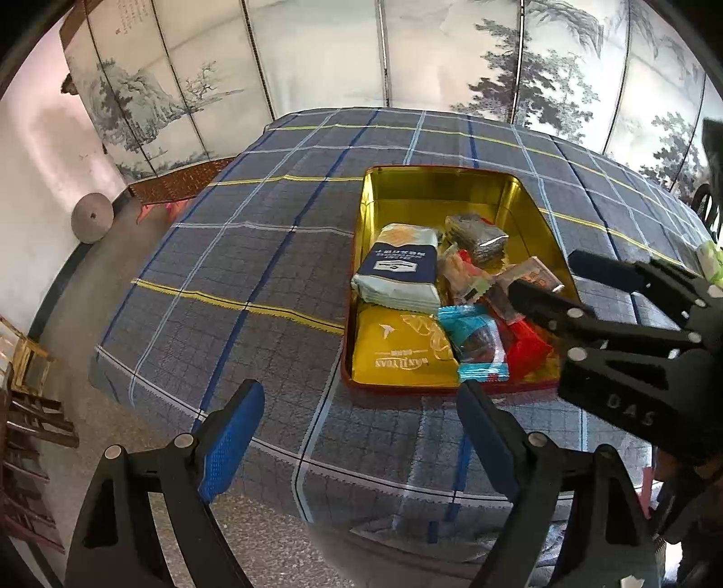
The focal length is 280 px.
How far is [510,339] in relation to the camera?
167 mm

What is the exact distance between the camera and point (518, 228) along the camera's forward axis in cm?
26.9

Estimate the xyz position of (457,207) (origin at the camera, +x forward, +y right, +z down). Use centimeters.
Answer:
(29.4, 11.3, -11.6)

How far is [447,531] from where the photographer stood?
0.136m

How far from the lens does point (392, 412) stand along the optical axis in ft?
0.606

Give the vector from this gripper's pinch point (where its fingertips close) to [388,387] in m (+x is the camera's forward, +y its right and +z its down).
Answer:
(0.020, 0.016, 0.010)

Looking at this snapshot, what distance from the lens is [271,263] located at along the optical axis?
276 mm

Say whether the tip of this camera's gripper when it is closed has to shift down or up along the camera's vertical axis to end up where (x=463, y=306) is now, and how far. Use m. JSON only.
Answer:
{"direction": "up", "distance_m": 0.035}

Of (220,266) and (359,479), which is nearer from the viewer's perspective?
(359,479)

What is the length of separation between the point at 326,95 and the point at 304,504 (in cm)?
122.6

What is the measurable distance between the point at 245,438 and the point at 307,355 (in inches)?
5.04

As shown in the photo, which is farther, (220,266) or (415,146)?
(415,146)

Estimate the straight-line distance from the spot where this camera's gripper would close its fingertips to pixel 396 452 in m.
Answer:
0.074

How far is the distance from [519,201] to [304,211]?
251mm

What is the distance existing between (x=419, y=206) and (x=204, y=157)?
1.472 meters

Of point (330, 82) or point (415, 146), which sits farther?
point (330, 82)

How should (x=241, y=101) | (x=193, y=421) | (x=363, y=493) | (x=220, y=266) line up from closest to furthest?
(x=363, y=493) → (x=193, y=421) → (x=220, y=266) → (x=241, y=101)

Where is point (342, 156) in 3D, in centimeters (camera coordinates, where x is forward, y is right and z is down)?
(39.3, -2.8, -23.8)

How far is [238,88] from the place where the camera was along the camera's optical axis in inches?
33.05

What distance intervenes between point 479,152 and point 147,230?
208.7 centimetres

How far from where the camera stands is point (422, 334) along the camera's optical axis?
0.171m

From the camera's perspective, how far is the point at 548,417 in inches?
6.48

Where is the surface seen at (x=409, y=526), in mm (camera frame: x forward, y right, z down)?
(150, 35, 155)

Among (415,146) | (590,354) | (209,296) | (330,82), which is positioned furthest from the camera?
(330,82)

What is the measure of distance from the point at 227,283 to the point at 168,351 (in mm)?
95

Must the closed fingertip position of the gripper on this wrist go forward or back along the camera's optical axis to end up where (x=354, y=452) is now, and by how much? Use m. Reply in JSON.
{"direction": "forward", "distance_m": 0.037}

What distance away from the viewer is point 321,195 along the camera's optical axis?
33.4 cm
